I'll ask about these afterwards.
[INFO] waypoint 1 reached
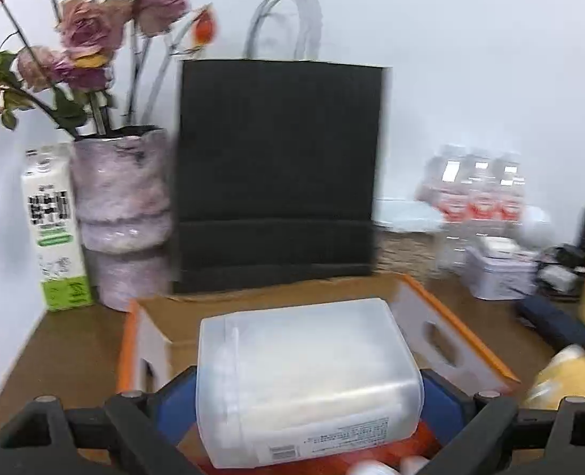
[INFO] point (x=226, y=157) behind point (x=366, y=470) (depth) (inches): 8
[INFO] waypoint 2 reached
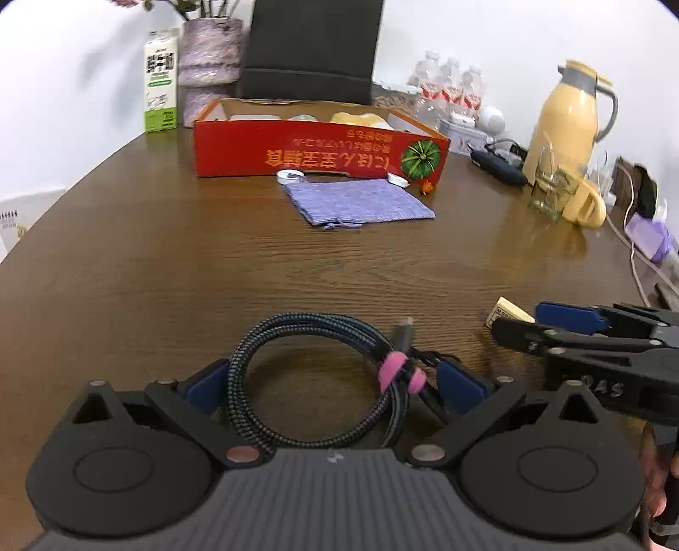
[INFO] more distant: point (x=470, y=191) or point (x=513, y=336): point (x=470, y=191)
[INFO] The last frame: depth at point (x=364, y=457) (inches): 2
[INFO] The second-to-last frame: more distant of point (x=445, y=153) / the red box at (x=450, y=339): point (x=445, y=153)
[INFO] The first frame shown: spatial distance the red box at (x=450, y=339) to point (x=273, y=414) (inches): 13
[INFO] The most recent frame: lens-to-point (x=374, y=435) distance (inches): 5
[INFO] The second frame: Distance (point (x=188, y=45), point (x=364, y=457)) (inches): 27
